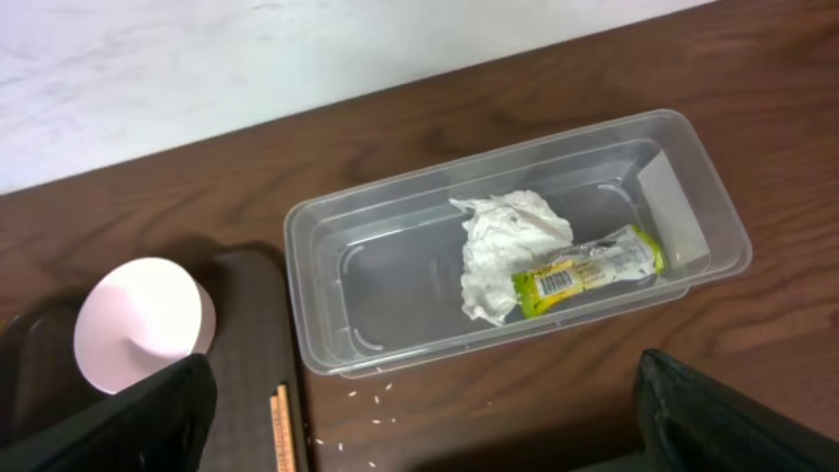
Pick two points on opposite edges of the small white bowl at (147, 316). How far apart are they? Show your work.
True size: about 12.3 cm
Edge pixels: (74, 348), (204, 291)
Apparent size = sqrt((204 - 74)^2 + (348 - 291)^2) = 142 px
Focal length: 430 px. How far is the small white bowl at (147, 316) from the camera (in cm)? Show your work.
Distance from the camera = focal length * true size / apparent size = 430 * 12.3 / 142 = 37.2 cm
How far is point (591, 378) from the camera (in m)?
0.365
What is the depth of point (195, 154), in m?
0.480
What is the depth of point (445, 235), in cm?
41.3
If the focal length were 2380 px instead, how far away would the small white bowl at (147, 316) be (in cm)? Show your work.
Distance from the camera = focal length * true size / apparent size = 2380 * 12.3 / 142 = 206.2 cm
